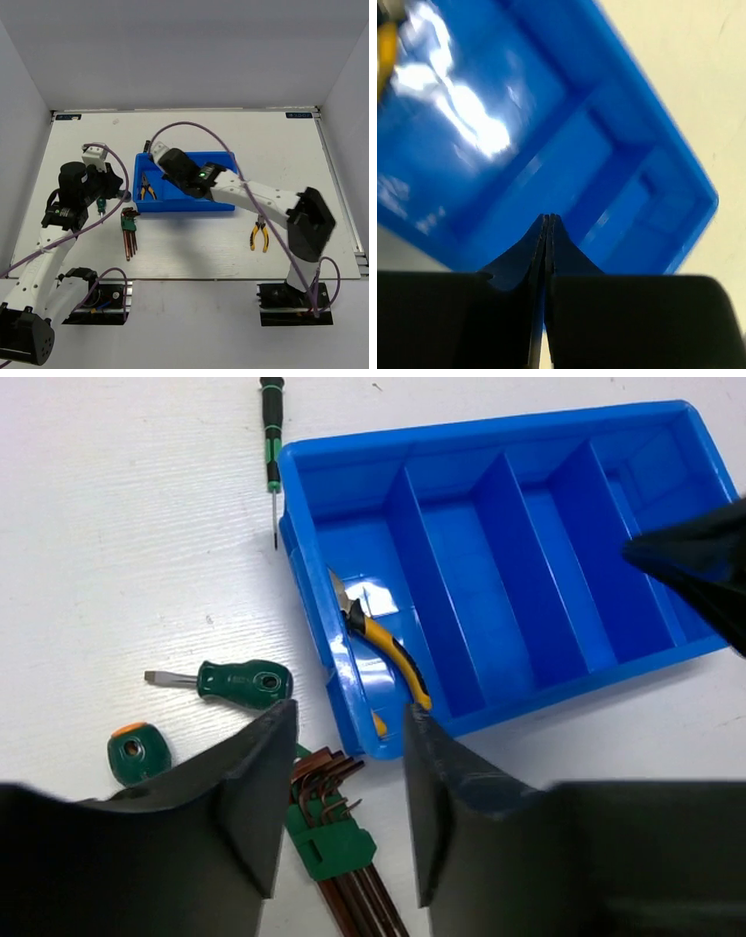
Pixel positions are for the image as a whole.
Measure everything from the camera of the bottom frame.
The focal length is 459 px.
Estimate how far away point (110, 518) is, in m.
0.33
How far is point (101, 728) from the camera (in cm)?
29.5
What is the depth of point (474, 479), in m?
0.37
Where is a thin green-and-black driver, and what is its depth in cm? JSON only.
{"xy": [271, 441], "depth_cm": 35.9}
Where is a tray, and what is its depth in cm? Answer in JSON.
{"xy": [549, 530], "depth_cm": 40.7}
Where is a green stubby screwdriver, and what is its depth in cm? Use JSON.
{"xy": [239, 682], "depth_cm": 29.3}
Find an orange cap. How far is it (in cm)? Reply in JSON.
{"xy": [128, 728], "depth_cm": 27.4}
